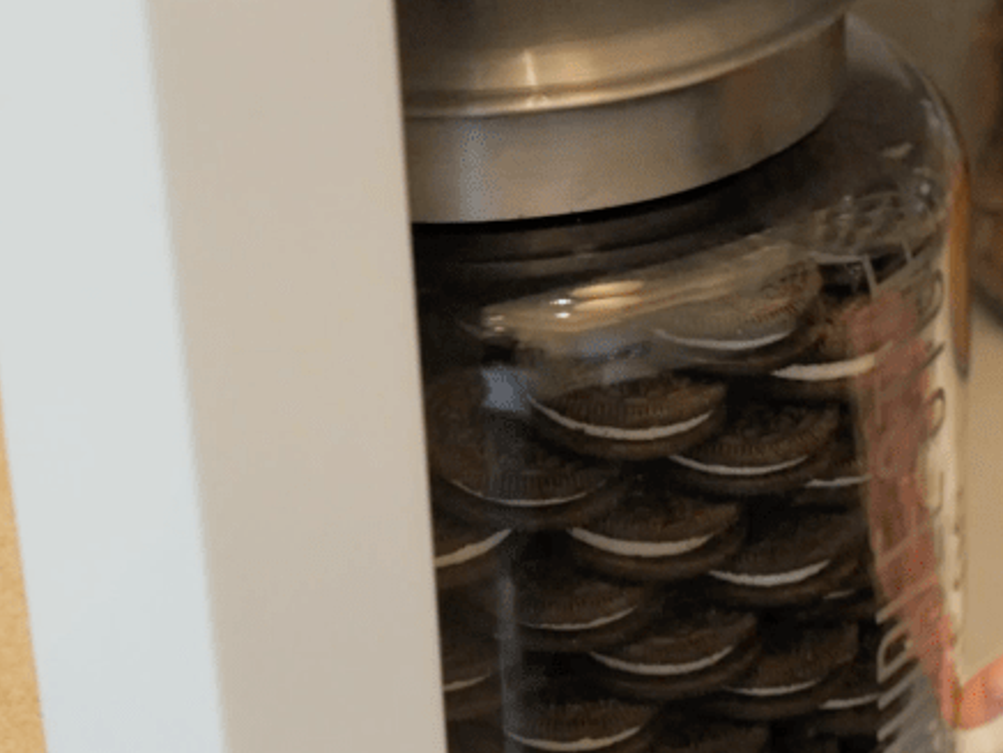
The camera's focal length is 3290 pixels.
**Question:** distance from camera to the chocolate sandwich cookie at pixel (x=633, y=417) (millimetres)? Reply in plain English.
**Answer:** The chocolate sandwich cookie at pixel (x=633, y=417) is at a depth of 680 millimetres.

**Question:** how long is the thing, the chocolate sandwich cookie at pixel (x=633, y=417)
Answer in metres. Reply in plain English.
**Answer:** The length of the chocolate sandwich cookie at pixel (x=633, y=417) is about 0.040 metres.

